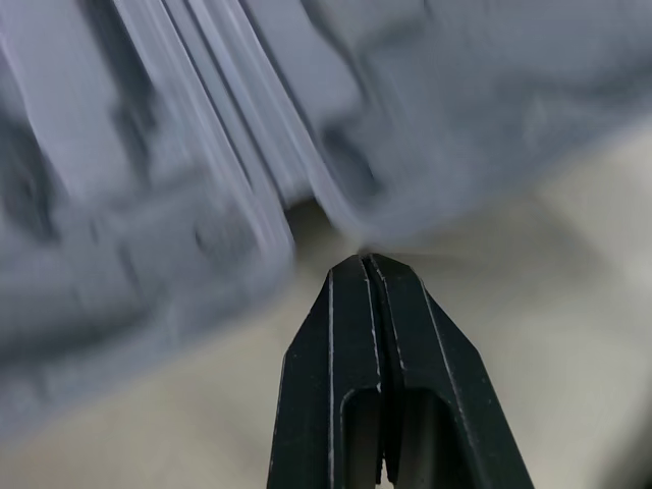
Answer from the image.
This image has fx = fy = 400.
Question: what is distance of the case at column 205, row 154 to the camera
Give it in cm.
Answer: 9.2 centimeters

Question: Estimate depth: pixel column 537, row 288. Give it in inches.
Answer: 3.9 inches

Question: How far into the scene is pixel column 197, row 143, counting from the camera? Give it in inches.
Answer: 3.6 inches

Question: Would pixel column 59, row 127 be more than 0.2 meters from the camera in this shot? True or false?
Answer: false

